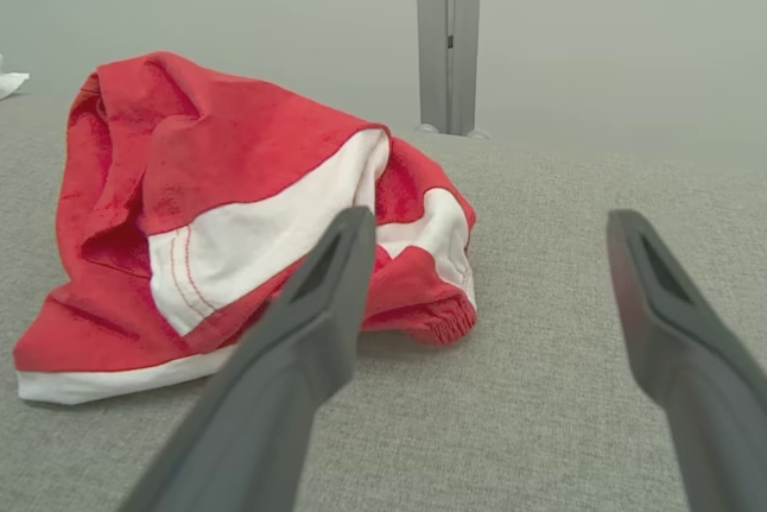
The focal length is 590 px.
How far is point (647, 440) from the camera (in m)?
0.230
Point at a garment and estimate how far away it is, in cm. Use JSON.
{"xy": [219, 165], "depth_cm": 23.7}
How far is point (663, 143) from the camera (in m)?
0.760
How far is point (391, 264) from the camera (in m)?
0.230
